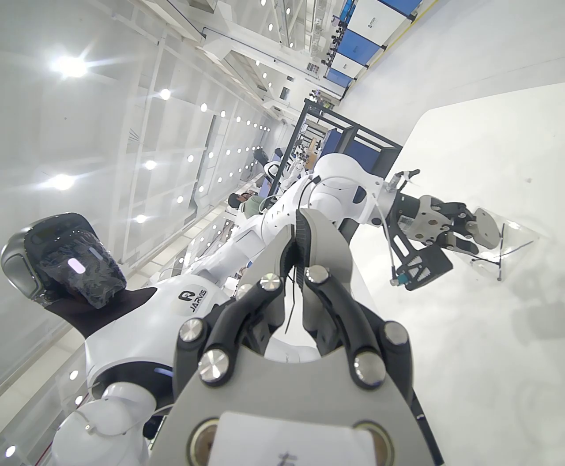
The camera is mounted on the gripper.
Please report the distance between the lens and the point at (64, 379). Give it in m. 3.131 m.
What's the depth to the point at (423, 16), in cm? 277.6 cm.
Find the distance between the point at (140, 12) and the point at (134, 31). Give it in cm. 30.7 cm.
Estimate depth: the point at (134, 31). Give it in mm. 2968 mm.
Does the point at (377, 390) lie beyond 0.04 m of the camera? Yep.
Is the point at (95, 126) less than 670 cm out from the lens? Yep.
